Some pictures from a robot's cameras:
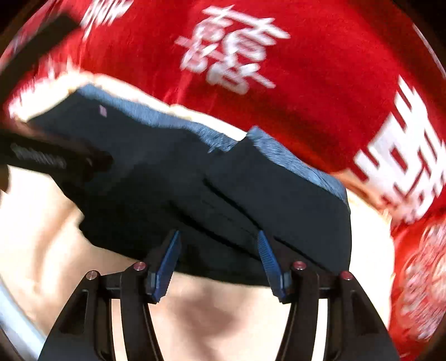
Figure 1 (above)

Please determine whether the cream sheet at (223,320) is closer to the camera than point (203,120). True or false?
True
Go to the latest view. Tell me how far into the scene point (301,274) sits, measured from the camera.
6.5 centimetres
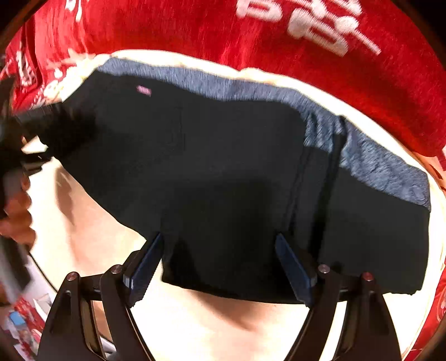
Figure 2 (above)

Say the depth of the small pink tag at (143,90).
17.5 centimetres
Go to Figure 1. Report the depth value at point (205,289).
15.7 centimetres
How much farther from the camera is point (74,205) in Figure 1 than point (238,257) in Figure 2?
3.4 centimetres
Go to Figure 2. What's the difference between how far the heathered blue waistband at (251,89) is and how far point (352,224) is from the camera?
3.4 centimetres
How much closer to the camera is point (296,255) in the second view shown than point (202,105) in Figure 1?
19.7 centimetres
